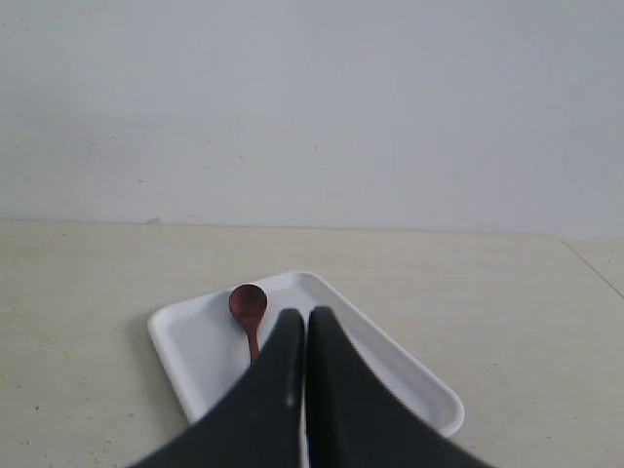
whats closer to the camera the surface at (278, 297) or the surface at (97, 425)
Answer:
the surface at (97, 425)
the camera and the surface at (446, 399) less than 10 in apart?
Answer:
no
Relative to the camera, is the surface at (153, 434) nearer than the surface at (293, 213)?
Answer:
yes
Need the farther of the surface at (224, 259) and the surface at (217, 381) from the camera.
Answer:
the surface at (224, 259)
